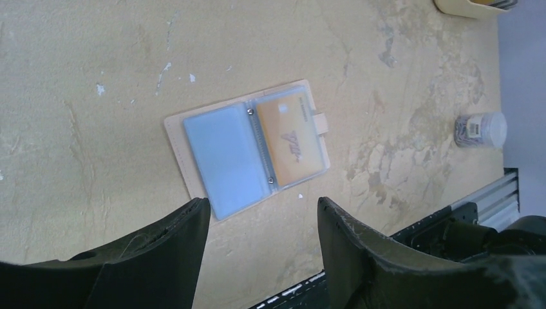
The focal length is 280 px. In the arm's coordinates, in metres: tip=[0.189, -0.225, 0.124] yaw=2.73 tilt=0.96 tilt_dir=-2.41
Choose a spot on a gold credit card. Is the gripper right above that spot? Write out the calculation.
Gold credit card: pixel (285, 114)
Where the gripper would land: (204, 186)
Gap right in the image: about 0.077 m
Gap up in the image: about 0.069 m
Image right, in the arm's axes = (cos(yaw), sin(yaw)) = (cos(2.73), sin(2.73)) = (-0.916, 0.400)
Image up, in the arm's axes = (-sin(yaw), cos(yaw)) = (-0.400, -0.916)
Move = gap right * image right + gap up * image up = 0.077 * (-0.916, 0.400) + 0.069 * (-0.400, -0.916) = (-0.098, -0.032) m
New position = tip + move = (0.189, -0.225) + (-0.098, -0.032) = (0.091, -0.257) m
Length of the move = sqrt((-0.098)^2 + (-0.032)^2) = 0.103 m
Lined up (within 0.02 m)? 0.103 >= 0.02, so no
